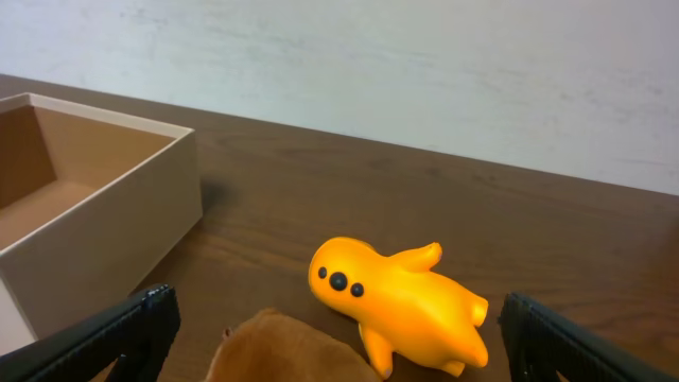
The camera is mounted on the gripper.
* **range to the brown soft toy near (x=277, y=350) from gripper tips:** 0.12 m
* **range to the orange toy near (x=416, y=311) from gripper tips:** 0.16 m
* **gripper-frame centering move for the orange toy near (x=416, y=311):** right: 0.05 m, down: 0.10 m
